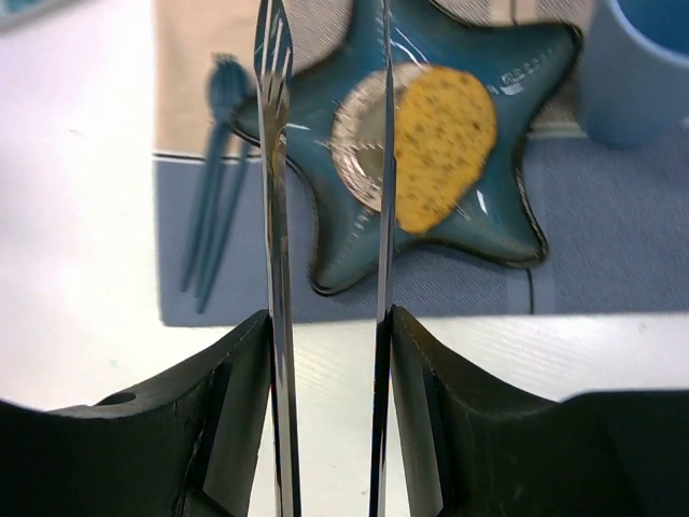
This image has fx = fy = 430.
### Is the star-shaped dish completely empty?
No, it isn't.

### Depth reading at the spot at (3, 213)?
0.363 m

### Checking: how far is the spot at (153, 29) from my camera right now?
0.344 m

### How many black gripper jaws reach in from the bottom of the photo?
Two

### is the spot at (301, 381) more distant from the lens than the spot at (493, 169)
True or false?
True

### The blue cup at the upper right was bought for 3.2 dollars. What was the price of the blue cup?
The blue cup cost 3.2 dollars.

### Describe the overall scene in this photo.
A gripper reaches over a white surface where a beige and blue-grey cloth is laid out. A star-shaped dish sits on the cloth, with blue-green utensils to its left and a blue cup to its right. Long, shiny metal pieces, one with fork tines, extend up between the gripper's dark jaws.

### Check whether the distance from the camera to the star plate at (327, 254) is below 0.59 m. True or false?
True

